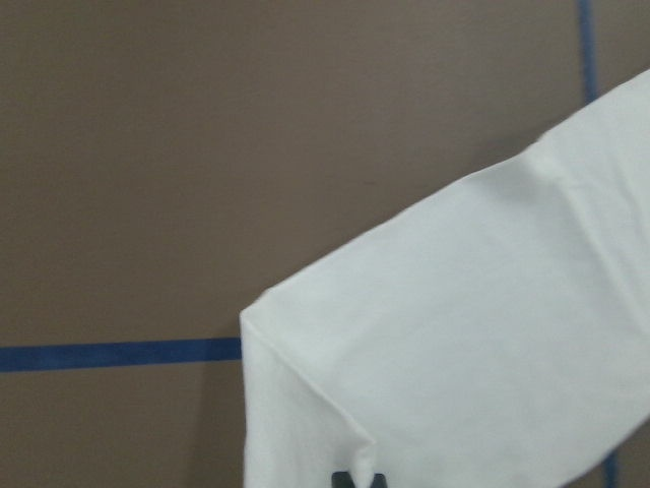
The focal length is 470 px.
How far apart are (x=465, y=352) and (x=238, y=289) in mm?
106

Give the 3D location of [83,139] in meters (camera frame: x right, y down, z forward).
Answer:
(-0.098, -0.043, 0.191)

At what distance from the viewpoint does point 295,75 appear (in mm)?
215

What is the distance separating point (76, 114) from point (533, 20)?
0.752 feet

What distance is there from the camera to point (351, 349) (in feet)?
0.67

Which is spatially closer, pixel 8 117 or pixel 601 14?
pixel 8 117

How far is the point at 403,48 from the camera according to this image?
0.23 meters

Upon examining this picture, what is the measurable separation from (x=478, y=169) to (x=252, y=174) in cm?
11.0

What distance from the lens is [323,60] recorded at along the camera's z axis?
0.719ft

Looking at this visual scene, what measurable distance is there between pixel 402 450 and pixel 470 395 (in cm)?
4.0

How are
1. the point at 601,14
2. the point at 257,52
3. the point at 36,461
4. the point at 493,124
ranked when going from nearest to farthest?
the point at 36,461
the point at 257,52
the point at 493,124
the point at 601,14

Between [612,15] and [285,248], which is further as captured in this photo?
[612,15]

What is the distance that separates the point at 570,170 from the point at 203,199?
182mm

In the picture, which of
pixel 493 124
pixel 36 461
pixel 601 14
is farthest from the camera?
pixel 601 14

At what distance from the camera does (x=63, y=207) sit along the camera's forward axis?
0.19 m

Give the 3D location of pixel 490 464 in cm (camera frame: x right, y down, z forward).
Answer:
(7.4, 9.7, 21.1)

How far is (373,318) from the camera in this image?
0.21 meters

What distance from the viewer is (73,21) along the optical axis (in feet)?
0.64

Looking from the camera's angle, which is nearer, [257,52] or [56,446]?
[56,446]

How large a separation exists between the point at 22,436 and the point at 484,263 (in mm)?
203

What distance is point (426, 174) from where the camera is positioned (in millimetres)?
224

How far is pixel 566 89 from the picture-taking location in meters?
0.25

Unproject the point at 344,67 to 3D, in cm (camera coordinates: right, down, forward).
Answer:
(0.9, -8.4, 22.1)
